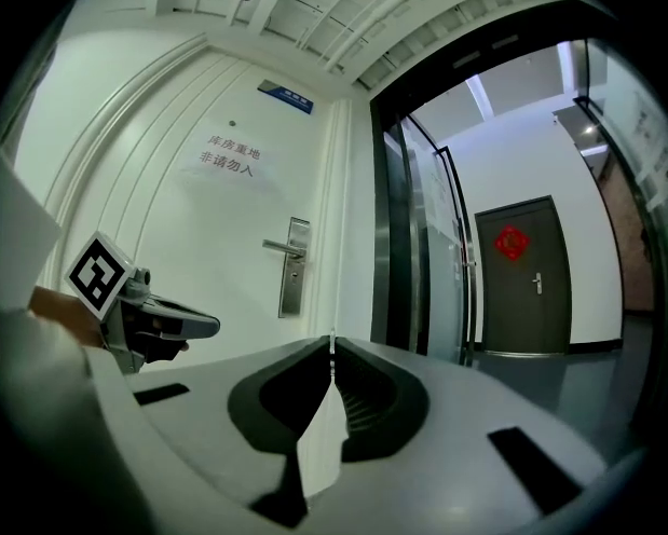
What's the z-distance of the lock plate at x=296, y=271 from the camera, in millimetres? 521 millimetres
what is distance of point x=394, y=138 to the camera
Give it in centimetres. 84.9 centimetres
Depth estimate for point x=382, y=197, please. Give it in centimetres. 72.4 centimetres
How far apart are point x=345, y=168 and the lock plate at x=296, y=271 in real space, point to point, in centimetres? 49.1 centimetres
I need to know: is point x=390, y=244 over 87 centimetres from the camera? no
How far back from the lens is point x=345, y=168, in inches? 25.2 inches
